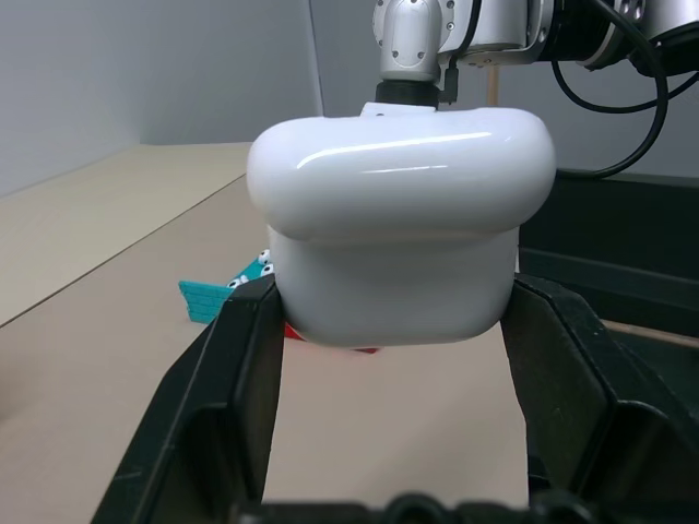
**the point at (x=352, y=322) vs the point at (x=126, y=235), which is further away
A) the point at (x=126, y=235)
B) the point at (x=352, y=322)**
A

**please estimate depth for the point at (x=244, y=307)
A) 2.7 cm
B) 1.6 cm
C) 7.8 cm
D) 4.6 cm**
C

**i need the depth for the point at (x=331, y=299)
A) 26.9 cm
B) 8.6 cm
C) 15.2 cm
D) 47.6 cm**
B

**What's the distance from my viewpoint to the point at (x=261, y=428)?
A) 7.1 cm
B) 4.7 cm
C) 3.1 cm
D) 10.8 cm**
A

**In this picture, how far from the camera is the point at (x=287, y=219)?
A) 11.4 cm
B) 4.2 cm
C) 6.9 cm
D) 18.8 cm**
C

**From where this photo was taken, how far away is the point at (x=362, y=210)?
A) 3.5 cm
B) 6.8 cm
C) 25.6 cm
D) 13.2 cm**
B

